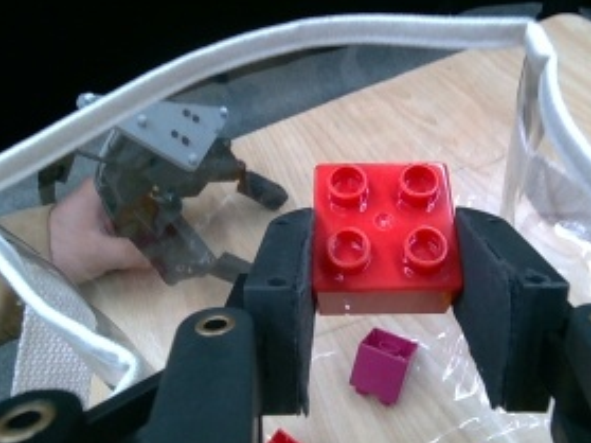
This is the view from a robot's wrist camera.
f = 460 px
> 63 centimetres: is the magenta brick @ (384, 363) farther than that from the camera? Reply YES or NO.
NO
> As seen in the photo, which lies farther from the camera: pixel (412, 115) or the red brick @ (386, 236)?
pixel (412, 115)
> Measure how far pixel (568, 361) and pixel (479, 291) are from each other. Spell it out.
two centimetres
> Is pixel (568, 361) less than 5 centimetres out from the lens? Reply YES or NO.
NO
